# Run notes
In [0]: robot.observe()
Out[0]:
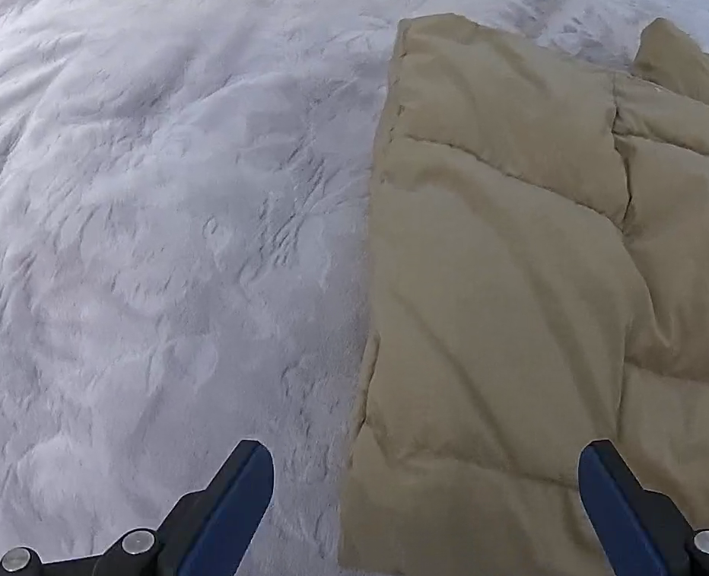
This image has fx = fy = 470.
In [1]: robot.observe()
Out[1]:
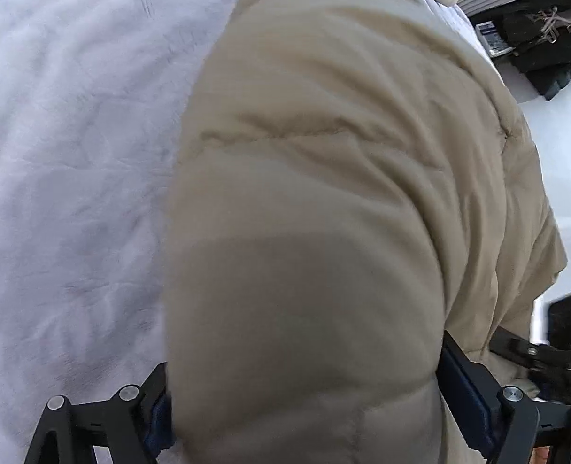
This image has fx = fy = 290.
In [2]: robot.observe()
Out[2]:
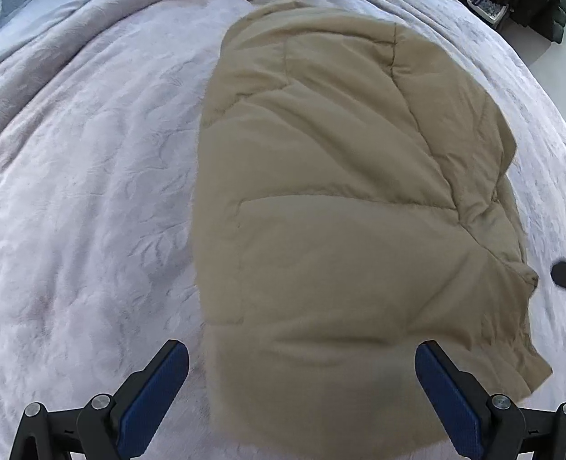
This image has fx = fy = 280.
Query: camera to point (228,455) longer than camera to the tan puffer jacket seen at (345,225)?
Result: Yes.
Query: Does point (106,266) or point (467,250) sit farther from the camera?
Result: Point (106,266).
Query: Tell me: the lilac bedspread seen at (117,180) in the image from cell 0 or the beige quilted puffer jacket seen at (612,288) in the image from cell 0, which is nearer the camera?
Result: The beige quilted puffer jacket.
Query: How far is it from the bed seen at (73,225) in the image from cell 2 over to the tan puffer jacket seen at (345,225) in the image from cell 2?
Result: 25.8 cm.
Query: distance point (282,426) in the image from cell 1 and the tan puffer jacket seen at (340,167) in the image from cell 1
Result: 6.8 cm.
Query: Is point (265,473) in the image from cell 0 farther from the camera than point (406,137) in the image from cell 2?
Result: No.
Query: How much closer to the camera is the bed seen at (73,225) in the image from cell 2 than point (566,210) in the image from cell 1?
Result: 74.4 cm.
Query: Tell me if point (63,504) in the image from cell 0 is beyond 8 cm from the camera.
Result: Yes.
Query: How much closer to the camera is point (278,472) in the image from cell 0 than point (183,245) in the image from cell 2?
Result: 3.6 cm.
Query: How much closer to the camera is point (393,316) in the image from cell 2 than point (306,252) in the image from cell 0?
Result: 10.7 cm.
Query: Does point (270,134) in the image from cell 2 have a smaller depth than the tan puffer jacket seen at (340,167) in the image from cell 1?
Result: No.
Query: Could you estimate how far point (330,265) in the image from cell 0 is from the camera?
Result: 22.3 cm.
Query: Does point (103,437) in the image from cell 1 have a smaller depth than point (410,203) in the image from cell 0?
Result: Yes.
